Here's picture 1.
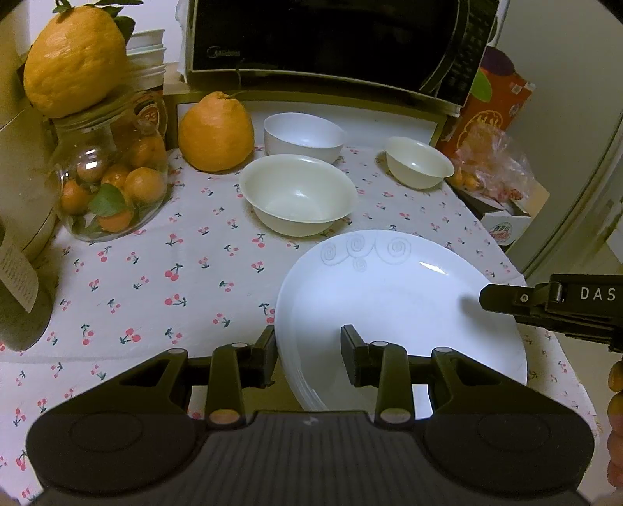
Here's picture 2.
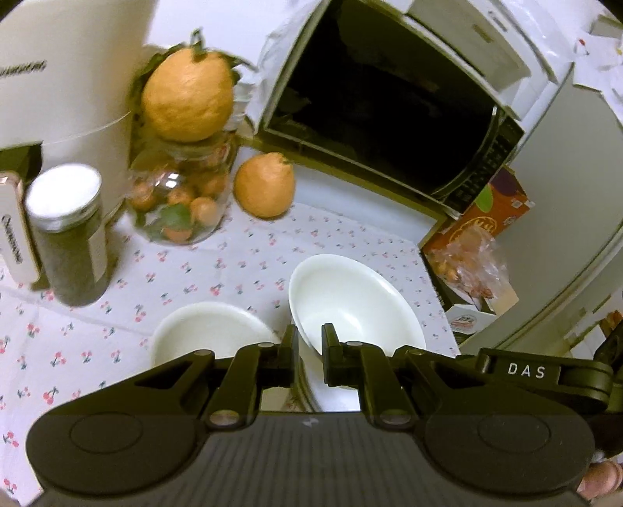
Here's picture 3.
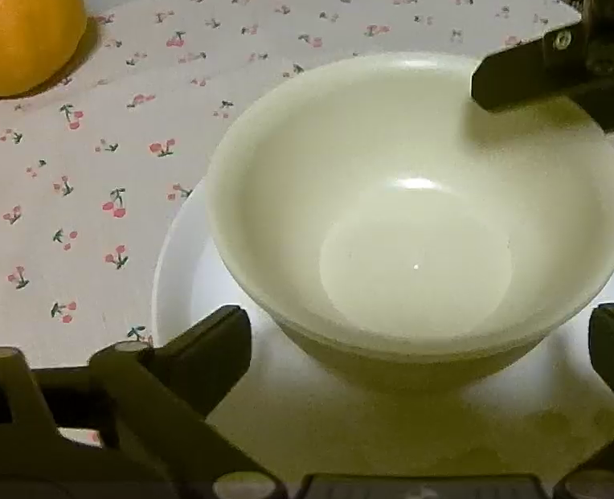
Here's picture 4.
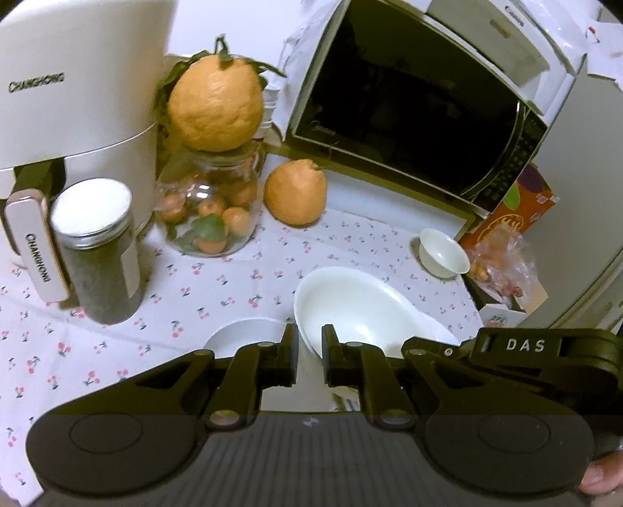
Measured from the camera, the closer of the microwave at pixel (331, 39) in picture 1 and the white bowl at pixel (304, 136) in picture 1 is the microwave.
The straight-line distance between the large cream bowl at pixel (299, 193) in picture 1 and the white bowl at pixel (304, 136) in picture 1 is 127 mm.
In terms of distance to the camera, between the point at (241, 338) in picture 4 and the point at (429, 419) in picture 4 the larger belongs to the point at (241, 338) in picture 4.
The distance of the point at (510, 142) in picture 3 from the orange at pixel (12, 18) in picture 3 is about 276 mm.
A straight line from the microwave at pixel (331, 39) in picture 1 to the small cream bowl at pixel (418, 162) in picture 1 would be 238 mm long.
